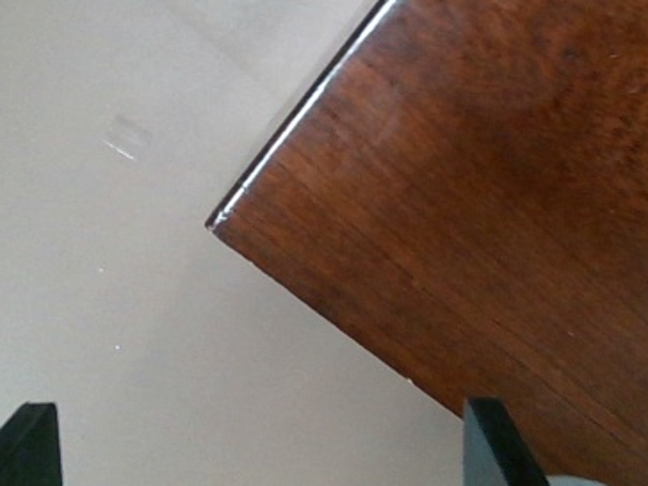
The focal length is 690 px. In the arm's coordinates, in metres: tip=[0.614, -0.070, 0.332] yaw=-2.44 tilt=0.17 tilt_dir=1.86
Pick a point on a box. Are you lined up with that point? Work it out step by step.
Box: pixel (618, 107)
Where the gripper would land: (298, 242)
Error right in the image ~ 0.128 m
Error up in the image ~ 0.055 m
Image right, in the arm's axes = (cos(yaw), sin(yaw)) = (cos(-2.44), sin(-2.44)) = (-0.764, -0.645)
Image up, in the arm's axes = (-sin(yaw), cos(yaw)) = (0.645, -0.764)
Move = error right * image right + error up * image up = 0.128 * (-0.764, -0.645) + 0.055 * (0.645, -0.764) = (-0.062, -0.125) m
New position = tip + move = (0.614, -0.070) + (-0.062, -0.125) = (0.552, -0.195) m
Distance to move = sqrt((-0.062)**2 + (-0.125)**2) = 0.140 m
Lined up (within 0.02 m)? 0.140 >= 0.02, so no
